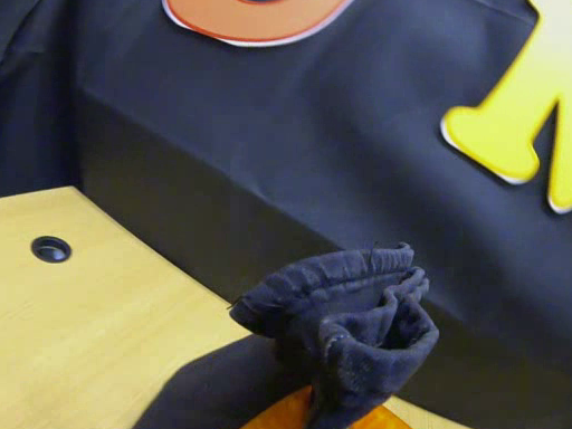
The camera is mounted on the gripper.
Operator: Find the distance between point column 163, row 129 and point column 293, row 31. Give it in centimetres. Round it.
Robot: 21 cm
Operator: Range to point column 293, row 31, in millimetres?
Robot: 373 mm
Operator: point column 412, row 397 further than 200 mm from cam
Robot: Yes
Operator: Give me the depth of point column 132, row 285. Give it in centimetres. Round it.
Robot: 41 cm
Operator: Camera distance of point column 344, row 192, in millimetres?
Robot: 379 mm
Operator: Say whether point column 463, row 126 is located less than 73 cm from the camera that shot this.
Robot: Yes
